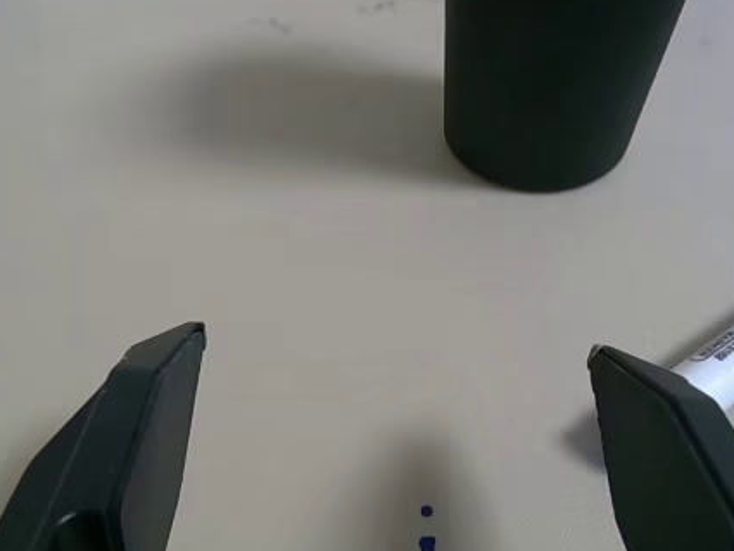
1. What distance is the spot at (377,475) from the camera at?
15.3 centimetres
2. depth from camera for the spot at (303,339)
18.2 centimetres
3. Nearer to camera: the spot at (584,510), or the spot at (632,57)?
The spot at (584,510)
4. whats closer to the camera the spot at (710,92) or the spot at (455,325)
The spot at (455,325)
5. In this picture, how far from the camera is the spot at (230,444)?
16.0 centimetres
